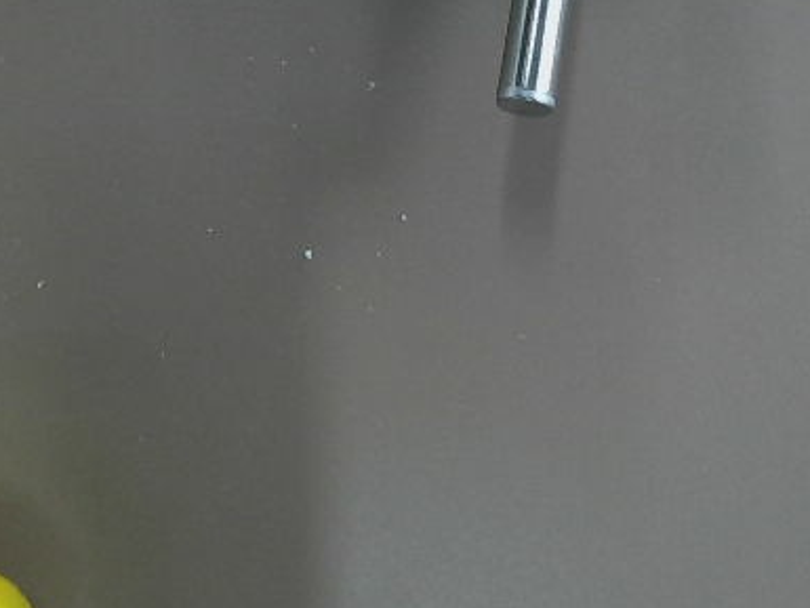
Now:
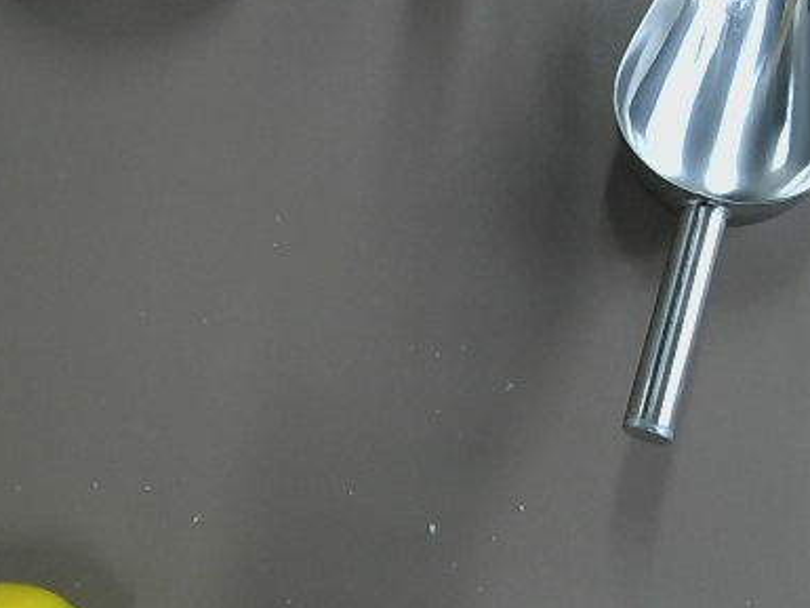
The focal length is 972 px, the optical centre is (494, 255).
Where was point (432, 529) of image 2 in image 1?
[308, 254]
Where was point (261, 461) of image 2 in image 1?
[101, 210]
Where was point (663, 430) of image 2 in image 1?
[543, 96]
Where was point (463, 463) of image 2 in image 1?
[332, 178]
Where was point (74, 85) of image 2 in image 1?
out of view
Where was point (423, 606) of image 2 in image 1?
[312, 336]
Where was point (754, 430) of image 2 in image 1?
[650, 94]
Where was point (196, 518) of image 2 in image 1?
[40, 283]
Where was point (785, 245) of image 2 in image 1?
out of view
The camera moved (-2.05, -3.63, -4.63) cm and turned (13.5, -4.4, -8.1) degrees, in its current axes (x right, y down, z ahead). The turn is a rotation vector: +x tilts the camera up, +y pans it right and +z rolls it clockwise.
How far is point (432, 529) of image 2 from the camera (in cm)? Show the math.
Match in image 1: (308, 254)
Lens distortion: small
Without the rotation = (308, 254) rotated by (-13.5, 4.4, 8.1) degrees = (366, 464)
Disparity in x = 366 − 432 = -66 px
Pixels from centre = 366 − 494 = -128 px
Depth = (focal length × move right − pixels from centre × move ahead) / disparity = (972 × (-2.05) − (-128) × (-4.63)) / (-66) = (-1992.6 − 592.64) / (-66) = -2585.24 / (-66) = 39.2 cm
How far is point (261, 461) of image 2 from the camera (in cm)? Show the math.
Match in image 1: (101, 210)
Lens distortion: small
Without the rotation = (101, 210) rotated by (-13.5, 4.4, 8.1) degrees = (176, 389)
Disparity in x = 176 − 261 = -85 px
Pixels from centre = 176 − 494 = -318 px
Depth = (focal length × move right − pixels from centre × move ahead) / disparity = (972 × (-2.05) − (-318) × (-4.63)) / (-85) = (-1992.6 − 1472.34) / (-85) = -3464.94 / (-85) = 40.8 cm
